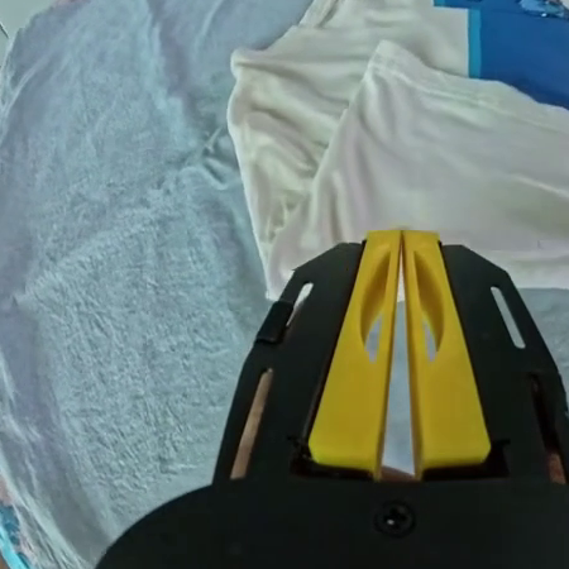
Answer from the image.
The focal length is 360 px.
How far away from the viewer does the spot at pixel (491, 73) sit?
The spot at pixel (491, 73) lies at roughly 27.2 cm from the camera.
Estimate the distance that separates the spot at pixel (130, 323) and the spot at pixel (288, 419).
The spot at pixel (130, 323) and the spot at pixel (288, 419) sit about 26.9 cm from each other.
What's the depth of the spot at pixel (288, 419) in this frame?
The depth of the spot at pixel (288, 419) is 7.1 cm.
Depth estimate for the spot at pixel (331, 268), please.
The spot at pixel (331, 268) appears at a camera distance of 10.2 cm.
